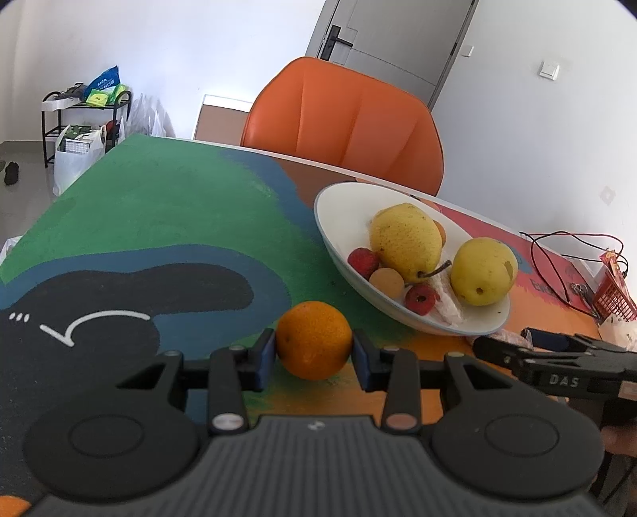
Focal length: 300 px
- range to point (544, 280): 0.41 metres.
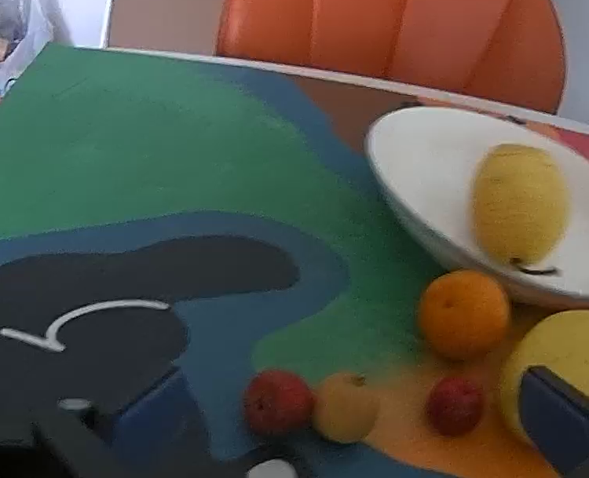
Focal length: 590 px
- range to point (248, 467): 0.20 metres.
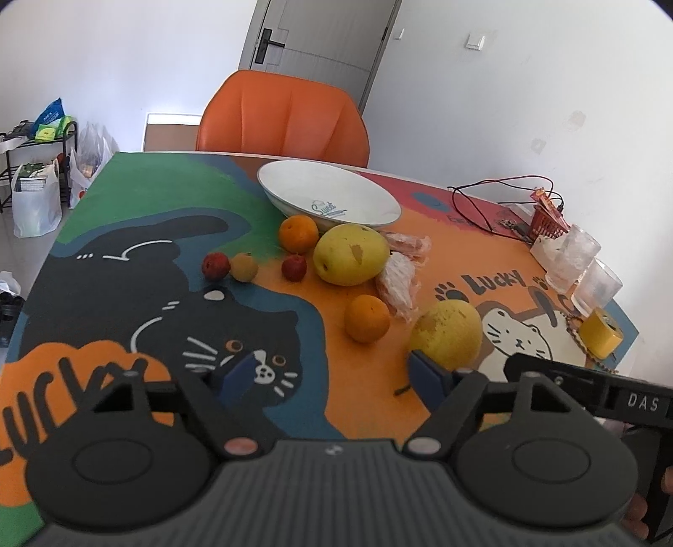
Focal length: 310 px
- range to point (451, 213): 0.62 metres.
